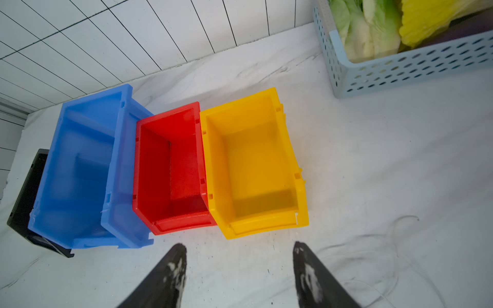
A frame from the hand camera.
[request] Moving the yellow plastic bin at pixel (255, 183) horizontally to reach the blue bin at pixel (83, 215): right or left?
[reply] left
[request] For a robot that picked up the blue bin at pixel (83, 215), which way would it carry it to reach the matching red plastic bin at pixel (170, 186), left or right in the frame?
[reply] right
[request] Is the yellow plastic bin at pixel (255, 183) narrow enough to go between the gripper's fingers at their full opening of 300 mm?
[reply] Yes.
